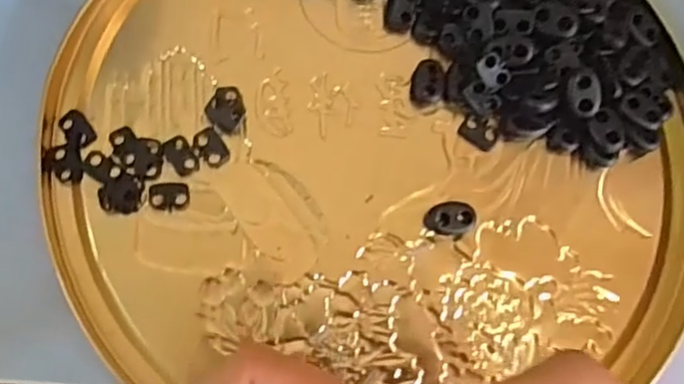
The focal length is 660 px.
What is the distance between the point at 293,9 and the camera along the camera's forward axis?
12.73 inches

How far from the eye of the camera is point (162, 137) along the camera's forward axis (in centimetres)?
29.5

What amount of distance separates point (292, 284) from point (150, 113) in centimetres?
10.4

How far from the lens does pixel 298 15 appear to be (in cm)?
32.3

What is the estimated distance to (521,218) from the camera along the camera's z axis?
31.3cm

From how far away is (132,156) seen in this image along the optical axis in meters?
0.292

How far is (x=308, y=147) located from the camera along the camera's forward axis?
310 millimetres

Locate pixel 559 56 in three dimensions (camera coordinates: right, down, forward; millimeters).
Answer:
(98, -62, 318)

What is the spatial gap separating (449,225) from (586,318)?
2.87 inches

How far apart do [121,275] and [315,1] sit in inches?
6.38

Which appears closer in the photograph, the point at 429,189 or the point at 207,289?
the point at 207,289

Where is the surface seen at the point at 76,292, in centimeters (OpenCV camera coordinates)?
(-11.5, 4.4, 27.0)

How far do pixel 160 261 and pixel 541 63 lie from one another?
19.6cm

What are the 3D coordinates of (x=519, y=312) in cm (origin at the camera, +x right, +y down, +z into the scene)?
(7.9, 5.4, 30.6)

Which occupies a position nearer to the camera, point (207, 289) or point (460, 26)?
point (207, 289)

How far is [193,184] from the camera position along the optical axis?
0.970ft

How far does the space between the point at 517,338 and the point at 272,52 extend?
17.4 cm

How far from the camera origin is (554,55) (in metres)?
0.318

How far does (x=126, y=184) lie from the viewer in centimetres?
28.7

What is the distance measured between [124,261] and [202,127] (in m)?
0.072
